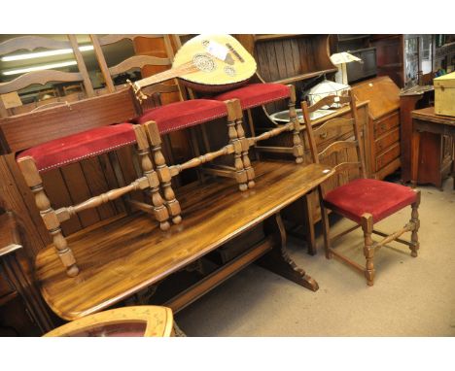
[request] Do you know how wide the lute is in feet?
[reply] 1.0 ft.
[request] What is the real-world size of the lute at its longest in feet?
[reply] 2.1 ft.
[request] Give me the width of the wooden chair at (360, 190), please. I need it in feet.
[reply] 1.8 ft.
